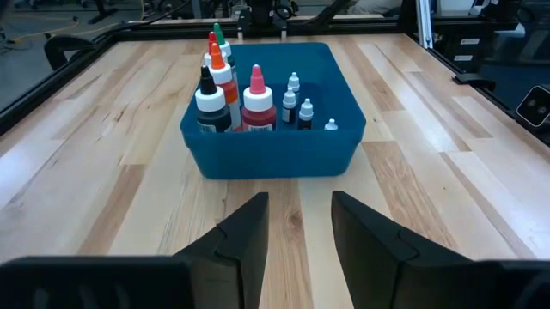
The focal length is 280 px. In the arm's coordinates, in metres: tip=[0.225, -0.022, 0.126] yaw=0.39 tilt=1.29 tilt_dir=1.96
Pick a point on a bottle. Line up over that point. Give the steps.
Bottle: at (259, 110)
Spot straight below the gripper: below the image
Gap right in the image: about -0.028 m
Gap up in the image: about 0.162 m
Image right, in the arm's axes = (cos(yaw), sin(yaw)) = (cos(0.39), sin(0.39)) = (0.925, 0.380)
Image up, in the arm's axes = (-sin(yaw), cos(yaw)) = (-0.380, 0.925)
Move = gap right * image right + gap up * image up = -0.028 * (0.925, 0.380) + 0.162 * (-0.380, 0.925) = (-0.087, 0.139) m
Target = tip + move = (0.225, -0.022) + (-0.087, 0.139) = (0.138, 0.117) m
Distance to move = sqrt((-0.087)^2 + 0.139^2) = 0.164 m
Lined up already (within 0.02 m)? 0.164 >= 0.02, so no
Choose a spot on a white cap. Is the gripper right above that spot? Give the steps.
White cap: at (210, 102)
Spot straight below the gripper: below the image
Gap right in the image: about -0.074 m
Gap up in the image: about 0.165 m
Image right, in the arm's axes = (cos(yaw), sin(yaw)) = (cos(0.39), sin(0.39)) = (0.925, 0.380)
Image up, in the arm's axes = (-sin(yaw), cos(yaw)) = (-0.380, 0.925)
Move = gap right * image right + gap up * image up = -0.074 * (0.925, 0.380) + 0.165 * (-0.380, 0.925) = (-0.131, 0.125) m
Target = tip + move = (0.225, -0.022) + (-0.131, 0.125) = (0.094, 0.103) m
Distance to move = sqrt((-0.131)^2 + 0.125^2) = 0.181 m
Lined up (within 0.02 m)? 0.181 >= 0.02, so no
